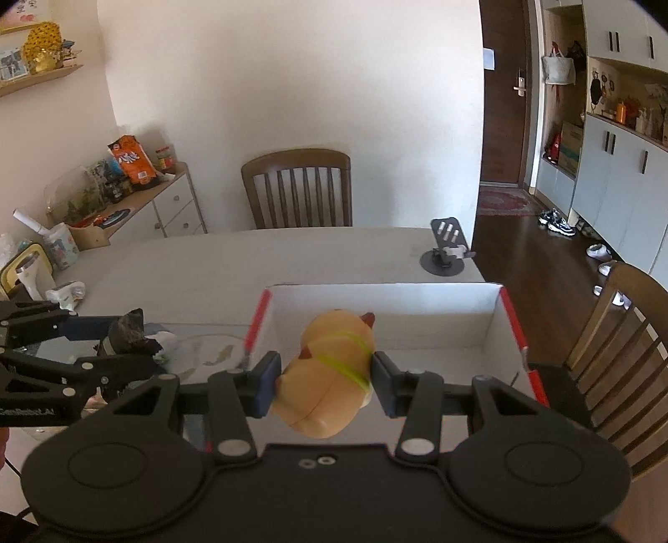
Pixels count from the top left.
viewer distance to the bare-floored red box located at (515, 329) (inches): 10.6
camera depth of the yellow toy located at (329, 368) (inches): 5.0
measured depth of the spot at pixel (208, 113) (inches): 43.0
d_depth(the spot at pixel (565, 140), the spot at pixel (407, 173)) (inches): 22.2
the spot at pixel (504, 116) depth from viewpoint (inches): 87.4
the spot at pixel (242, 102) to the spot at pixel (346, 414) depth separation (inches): 37.0
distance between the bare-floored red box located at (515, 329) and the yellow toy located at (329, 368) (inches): 9.4
